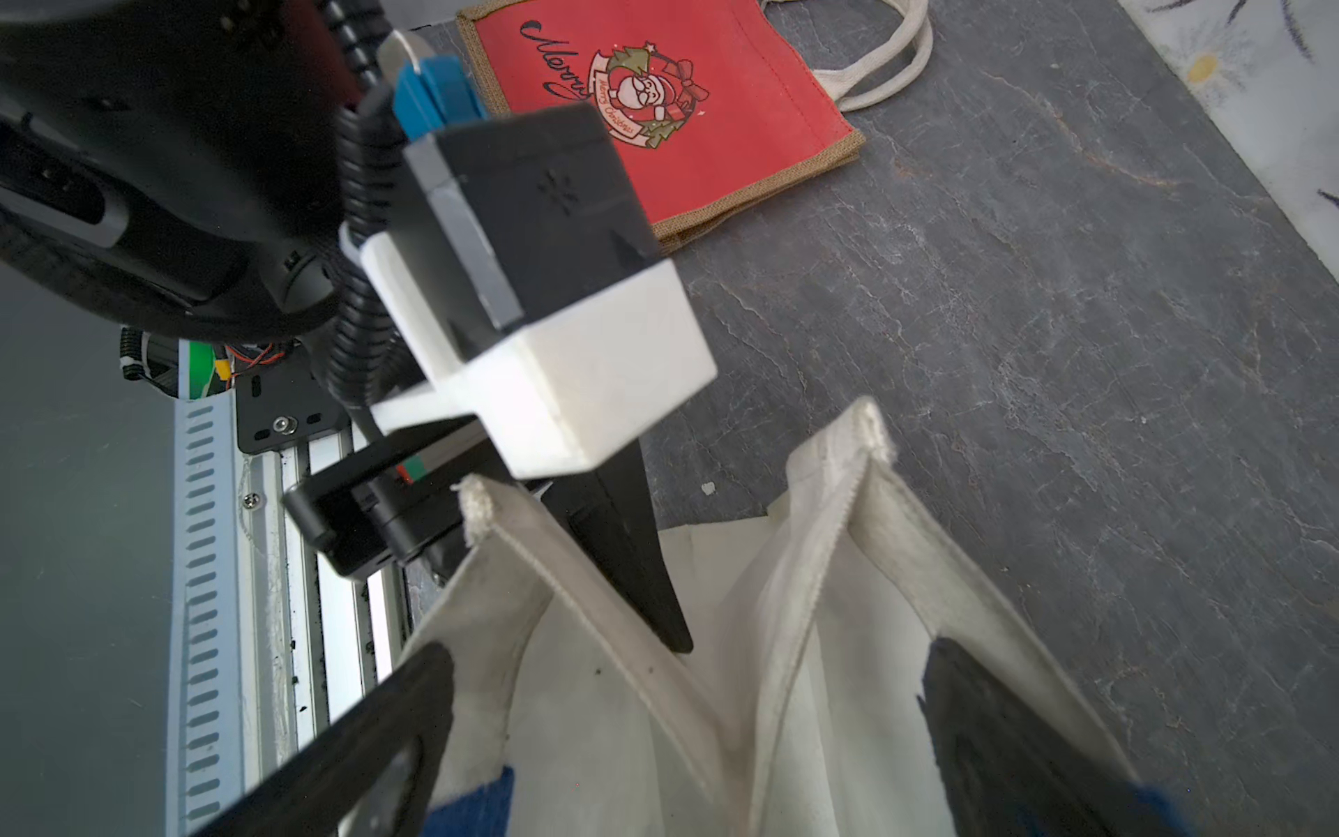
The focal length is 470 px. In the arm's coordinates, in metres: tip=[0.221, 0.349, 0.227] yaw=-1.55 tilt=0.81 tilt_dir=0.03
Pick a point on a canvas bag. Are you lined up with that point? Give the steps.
Canvas bag: at (718, 111)
Going straight down, the gripper lands at: (684, 618)
Gap right in the image ≈ 0.026 m
Gap up in the image ≈ 0.357 m
Image right, in the arm's axes = (cos(yaw), sin(yaw)) = (cos(-1.55), sin(-1.55)) = (0.021, -1.000)
Image up, in the arm's axes = (-sin(yaw), cos(yaw)) = (1.000, 0.021)
Move = gap right × image right + gap up × image up = 0.026 × (0.021, -1.000) + 0.357 × (1.000, 0.021) = (0.358, -0.019) m
New position = tip + move = (0.221, 0.349) + (0.358, -0.019) = (0.579, 0.330) m
Length of the move = √(0.358² + (-0.019)²) = 0.359 m
Lined up (within 0.02 m)? 0.359 ≥ 0.02, so no
